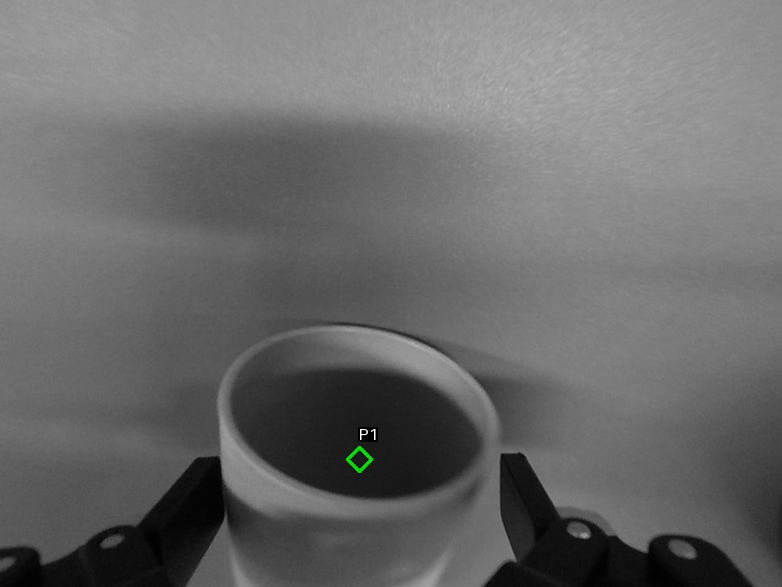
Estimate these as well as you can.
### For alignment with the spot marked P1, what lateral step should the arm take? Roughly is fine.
left: 2 millimetres

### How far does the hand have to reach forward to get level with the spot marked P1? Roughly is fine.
around 15 millimetres

